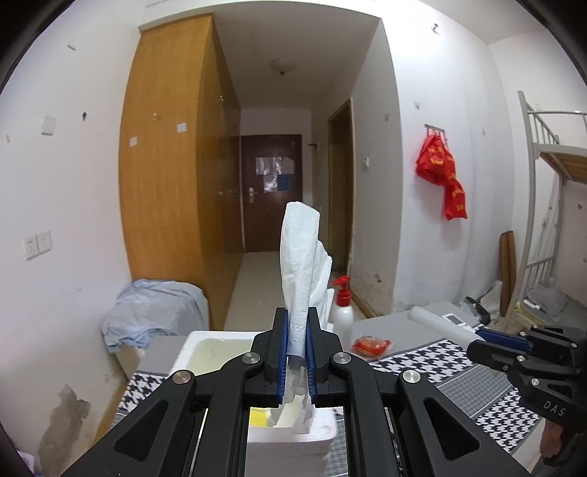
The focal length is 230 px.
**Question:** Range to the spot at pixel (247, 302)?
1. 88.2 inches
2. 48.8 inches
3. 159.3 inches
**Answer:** 1

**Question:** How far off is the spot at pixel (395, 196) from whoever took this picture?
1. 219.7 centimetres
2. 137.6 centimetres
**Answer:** 2

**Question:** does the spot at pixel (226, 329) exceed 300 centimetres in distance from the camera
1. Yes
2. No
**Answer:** 2

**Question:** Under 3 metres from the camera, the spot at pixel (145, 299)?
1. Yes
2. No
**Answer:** 1

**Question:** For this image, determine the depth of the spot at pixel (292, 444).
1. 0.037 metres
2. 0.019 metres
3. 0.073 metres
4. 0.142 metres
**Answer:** 4

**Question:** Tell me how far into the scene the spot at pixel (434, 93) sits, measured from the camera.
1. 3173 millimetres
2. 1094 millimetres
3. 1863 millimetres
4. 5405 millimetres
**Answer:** 2

